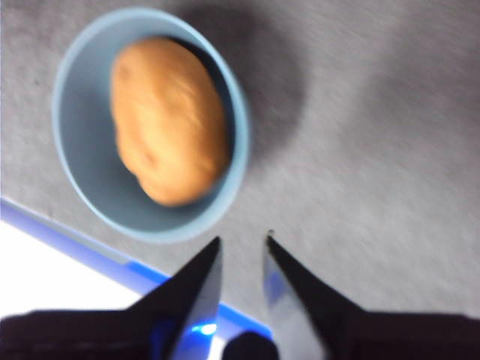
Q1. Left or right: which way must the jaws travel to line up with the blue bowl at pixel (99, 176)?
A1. Left

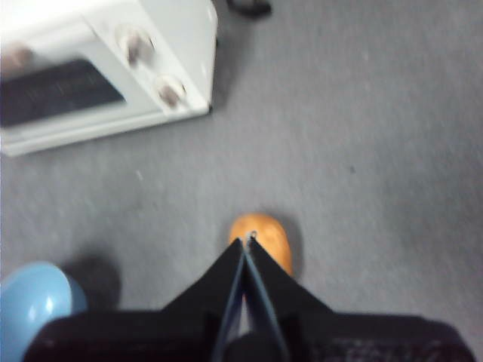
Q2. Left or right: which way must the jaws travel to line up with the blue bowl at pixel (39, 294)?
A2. Left

